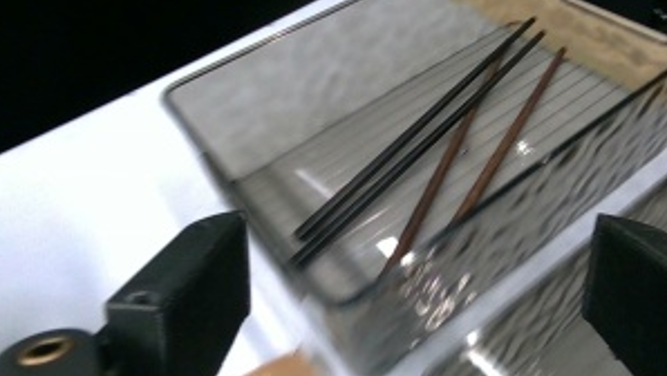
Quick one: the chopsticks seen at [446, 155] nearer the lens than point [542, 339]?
No.

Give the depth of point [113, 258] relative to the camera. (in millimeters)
Roughly 282 mm.

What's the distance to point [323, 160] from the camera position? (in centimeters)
The camera is 30.0 cm from point [323, 160].

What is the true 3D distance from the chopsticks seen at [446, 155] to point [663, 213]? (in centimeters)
roughly 12.0 cm

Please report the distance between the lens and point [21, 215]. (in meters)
Somewhere near 0.316 m.

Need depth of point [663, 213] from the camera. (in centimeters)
That's 18.5 cm.

